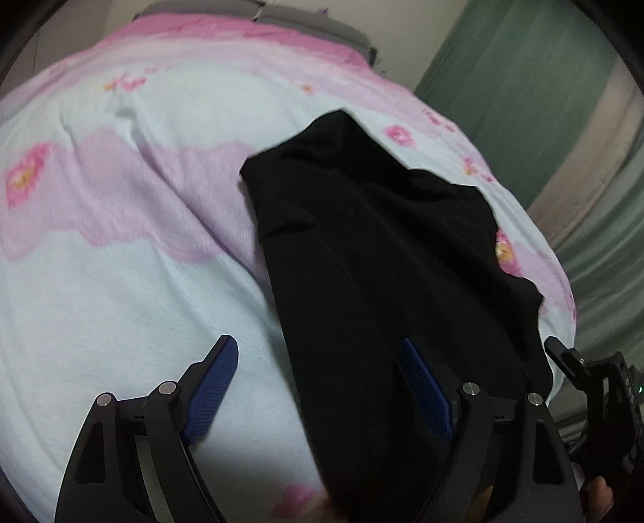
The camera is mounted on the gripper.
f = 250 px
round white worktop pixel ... Can't see any round white worktop.
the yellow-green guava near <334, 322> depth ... Not in view.
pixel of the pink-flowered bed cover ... <120, 281>
